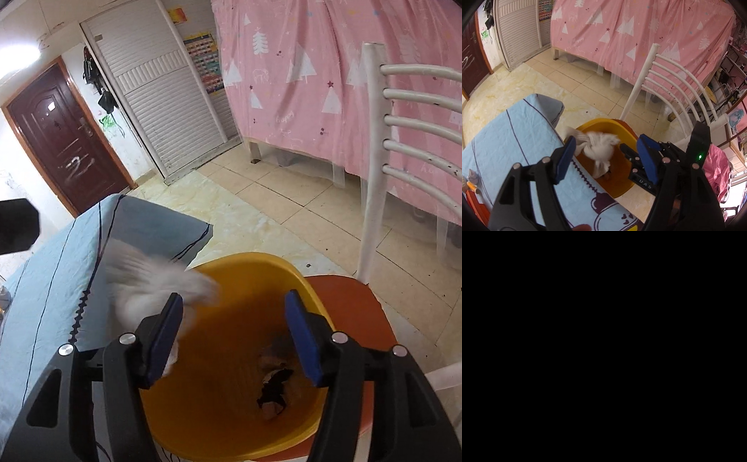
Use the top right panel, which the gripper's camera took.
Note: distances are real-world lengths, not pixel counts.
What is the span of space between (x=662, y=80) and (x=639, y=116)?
0.465 meters

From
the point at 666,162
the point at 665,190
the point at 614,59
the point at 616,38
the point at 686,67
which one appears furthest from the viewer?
the point at 614,59

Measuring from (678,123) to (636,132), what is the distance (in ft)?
2.235

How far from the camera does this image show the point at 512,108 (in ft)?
0.620

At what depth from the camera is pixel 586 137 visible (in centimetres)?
22.4

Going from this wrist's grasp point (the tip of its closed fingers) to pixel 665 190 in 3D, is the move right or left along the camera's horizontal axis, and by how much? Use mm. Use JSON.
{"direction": "right", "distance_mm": 33}

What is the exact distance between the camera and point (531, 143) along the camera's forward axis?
163 millimetres

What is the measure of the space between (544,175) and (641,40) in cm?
110.9

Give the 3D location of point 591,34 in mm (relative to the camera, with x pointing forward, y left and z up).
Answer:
(999, 166, 864)

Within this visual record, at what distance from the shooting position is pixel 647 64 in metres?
0.358

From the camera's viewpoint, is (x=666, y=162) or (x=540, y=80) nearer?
(x=666, y=162)

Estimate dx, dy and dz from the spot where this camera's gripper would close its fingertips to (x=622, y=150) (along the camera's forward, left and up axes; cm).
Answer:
(5.9, -3.0, -3.4)

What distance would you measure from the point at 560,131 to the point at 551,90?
55.0 centimetres

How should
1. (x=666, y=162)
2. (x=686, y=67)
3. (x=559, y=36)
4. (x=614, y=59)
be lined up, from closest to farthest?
(x=666, y=162)
(x=686, y=67)
(x=614, y=59)
(x=559, y=36)

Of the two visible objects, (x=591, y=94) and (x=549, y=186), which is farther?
(x=591, y=94)

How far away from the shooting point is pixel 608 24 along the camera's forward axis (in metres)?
0.855

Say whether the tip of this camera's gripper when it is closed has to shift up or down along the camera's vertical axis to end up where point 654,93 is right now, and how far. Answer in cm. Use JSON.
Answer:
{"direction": "up", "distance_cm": 10.9}

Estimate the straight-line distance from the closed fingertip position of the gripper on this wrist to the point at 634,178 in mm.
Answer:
75

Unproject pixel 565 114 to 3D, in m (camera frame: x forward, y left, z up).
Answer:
(1.054, 0.411, -0.023)

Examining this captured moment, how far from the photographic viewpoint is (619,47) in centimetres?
96.1

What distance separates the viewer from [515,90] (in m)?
1.097

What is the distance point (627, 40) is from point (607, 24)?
28.5 cm

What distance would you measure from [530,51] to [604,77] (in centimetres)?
154.0

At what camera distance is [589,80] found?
1362 millimetres

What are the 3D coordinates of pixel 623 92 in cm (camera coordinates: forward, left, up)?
(133.8, -21.3, 24.6)

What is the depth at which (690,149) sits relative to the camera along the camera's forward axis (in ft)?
0.303
